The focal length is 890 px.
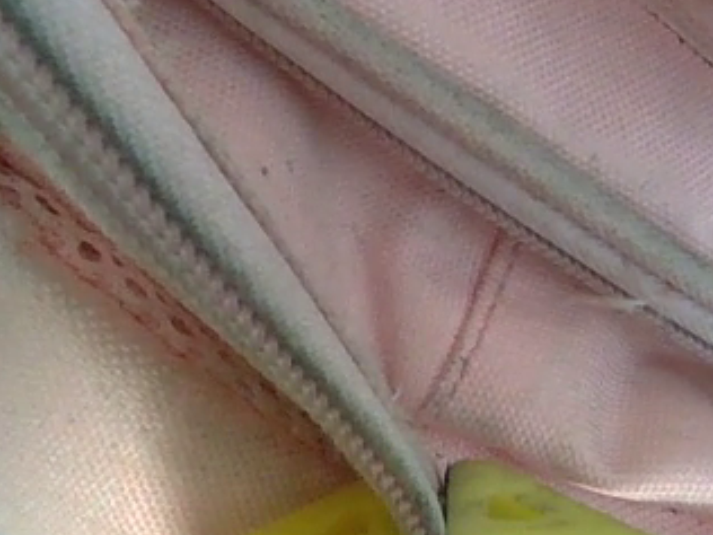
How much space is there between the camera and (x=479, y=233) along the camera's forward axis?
0.317 feet

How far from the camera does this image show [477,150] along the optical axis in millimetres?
89

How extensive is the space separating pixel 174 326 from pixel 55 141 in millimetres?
21

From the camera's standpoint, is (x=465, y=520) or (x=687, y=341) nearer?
(x=465, y=520)

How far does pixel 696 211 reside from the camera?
0.10 meters

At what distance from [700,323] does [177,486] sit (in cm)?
5.9

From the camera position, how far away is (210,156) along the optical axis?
0.08m

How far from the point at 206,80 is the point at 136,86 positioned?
0.056 feet

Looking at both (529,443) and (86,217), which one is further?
(529,443)

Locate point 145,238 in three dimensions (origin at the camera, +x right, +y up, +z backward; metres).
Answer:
(-0.017, 0.003, -0.074)

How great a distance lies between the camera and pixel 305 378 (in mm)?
78

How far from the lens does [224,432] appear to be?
0.09 metres

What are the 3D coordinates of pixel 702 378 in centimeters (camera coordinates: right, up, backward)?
(4.2, -1.3, -10.6)

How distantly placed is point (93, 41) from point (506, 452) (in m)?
0.06

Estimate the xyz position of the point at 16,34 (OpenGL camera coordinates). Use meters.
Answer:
(-0.026, 0.018, -0.068)

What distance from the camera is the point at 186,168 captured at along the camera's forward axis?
2.90 inches

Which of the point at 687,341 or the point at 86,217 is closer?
the point at 86,217

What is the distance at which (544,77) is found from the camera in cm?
8.9

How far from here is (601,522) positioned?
7.8 centimetres

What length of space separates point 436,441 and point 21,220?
48 mm
